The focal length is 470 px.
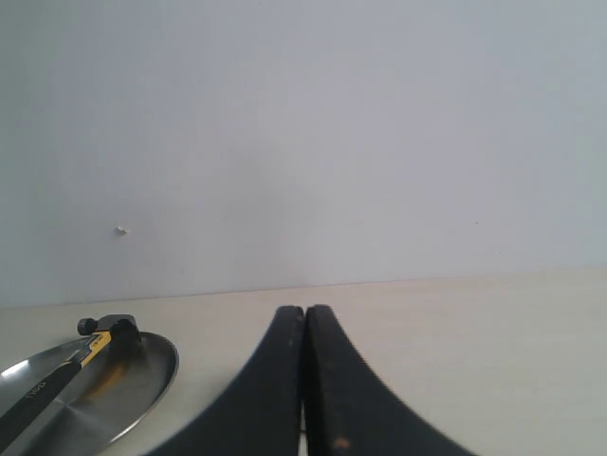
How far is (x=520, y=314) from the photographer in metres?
0.56

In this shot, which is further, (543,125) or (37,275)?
(37,275)

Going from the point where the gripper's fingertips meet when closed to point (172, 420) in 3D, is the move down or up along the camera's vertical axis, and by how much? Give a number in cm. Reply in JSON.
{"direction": "down", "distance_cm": 18.3}

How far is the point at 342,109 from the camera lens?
1.997 feet

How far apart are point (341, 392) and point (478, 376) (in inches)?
17.51

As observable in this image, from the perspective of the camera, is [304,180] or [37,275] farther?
[37,275]

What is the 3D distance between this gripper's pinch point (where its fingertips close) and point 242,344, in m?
0.50

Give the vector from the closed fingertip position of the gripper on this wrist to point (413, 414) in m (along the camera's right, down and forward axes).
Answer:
(0.018, -0.001, -0.048)

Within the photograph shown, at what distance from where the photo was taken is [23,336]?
729mm

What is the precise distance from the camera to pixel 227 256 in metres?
0.72

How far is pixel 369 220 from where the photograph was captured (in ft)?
2.17

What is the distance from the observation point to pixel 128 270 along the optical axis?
76.2 cm

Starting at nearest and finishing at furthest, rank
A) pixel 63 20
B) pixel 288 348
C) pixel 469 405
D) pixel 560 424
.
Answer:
pixel 288 348, pixel 560 424, pixel 469 405, pixel 63 20

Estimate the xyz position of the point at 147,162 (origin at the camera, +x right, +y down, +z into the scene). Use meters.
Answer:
(-0.225, -0.069, 0.683)

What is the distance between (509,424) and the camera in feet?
1.33

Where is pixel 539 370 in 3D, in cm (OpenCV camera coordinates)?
(23.2, 15.7, 46.1)

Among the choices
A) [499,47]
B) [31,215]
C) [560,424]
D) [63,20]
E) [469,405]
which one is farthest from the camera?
[31,215]

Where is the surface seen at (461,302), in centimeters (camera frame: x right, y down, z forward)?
(20.5, 11.9, 60.6)

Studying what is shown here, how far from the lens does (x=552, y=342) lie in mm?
500

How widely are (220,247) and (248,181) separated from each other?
0.393 ft

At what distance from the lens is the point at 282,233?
69.1 cm

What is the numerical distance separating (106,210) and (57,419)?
0.32 metres

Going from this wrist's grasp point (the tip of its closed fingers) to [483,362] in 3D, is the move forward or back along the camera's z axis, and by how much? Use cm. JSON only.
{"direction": "forward", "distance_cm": 36.6}

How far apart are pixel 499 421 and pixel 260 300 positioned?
38.3cm

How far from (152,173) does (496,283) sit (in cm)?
51.0

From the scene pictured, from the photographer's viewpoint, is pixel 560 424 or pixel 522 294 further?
pixel 522 294

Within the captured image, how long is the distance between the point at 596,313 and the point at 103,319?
626mm
